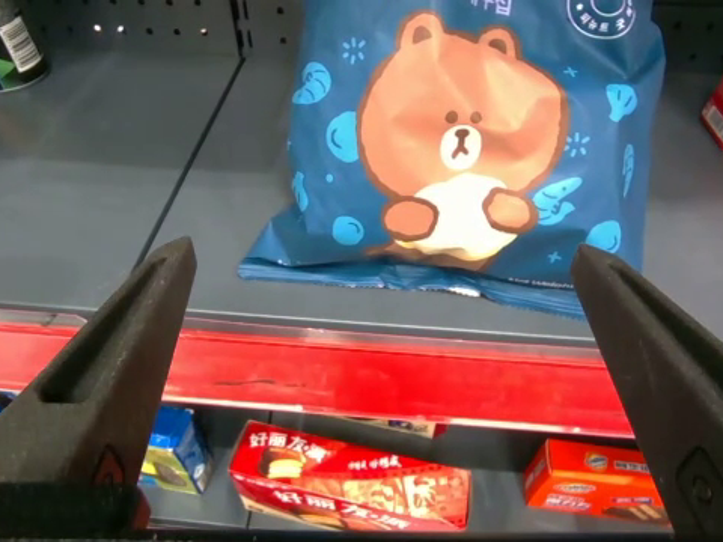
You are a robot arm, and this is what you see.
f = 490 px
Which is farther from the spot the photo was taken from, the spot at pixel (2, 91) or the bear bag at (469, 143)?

The spot at pixel (2, 91), by depth.

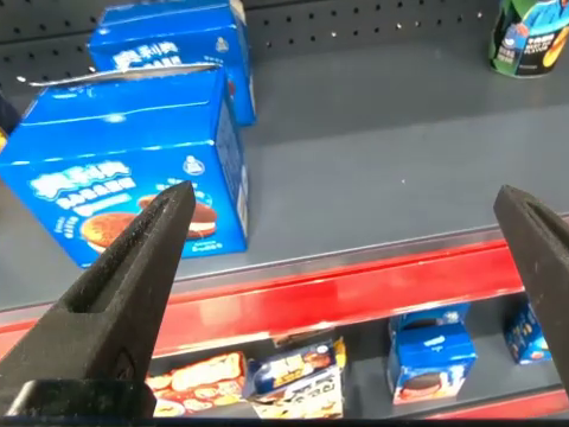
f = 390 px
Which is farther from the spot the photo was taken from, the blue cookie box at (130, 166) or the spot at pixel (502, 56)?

The spot at pixel (502, 56), by depth.

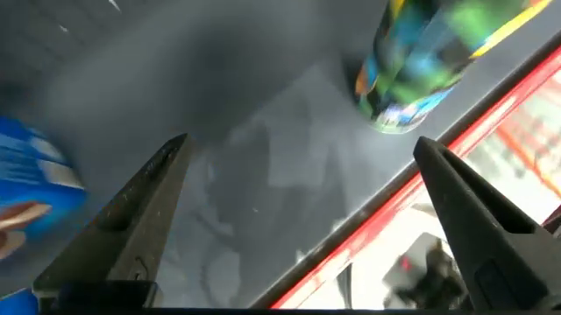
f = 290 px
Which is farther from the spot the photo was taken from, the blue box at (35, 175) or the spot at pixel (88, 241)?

The blue box at (35, 175), by depth.

